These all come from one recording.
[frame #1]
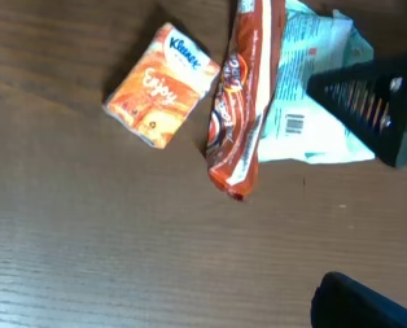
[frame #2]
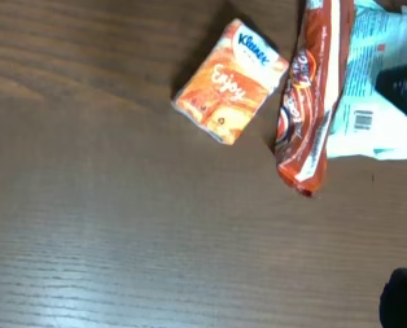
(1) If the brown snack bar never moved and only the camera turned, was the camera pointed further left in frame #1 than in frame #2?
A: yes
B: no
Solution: B
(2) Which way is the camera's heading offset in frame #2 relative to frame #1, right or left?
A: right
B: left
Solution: B
